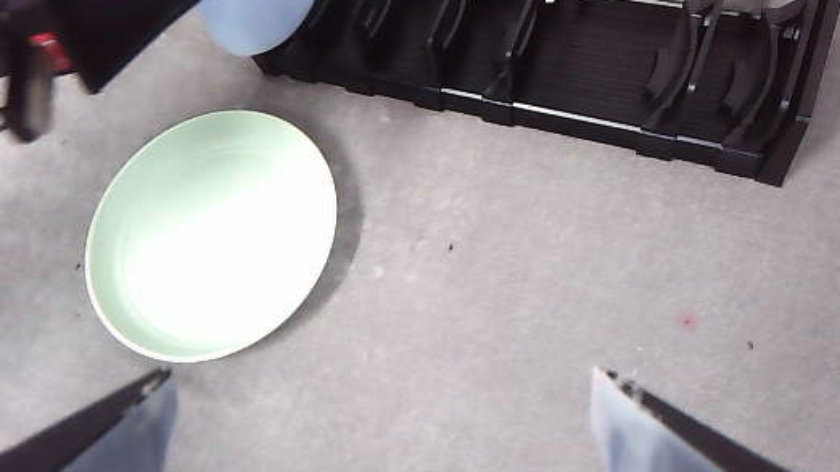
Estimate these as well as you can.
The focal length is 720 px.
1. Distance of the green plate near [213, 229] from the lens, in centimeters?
55.9 centimeters
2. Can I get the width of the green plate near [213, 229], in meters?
0.197 meters
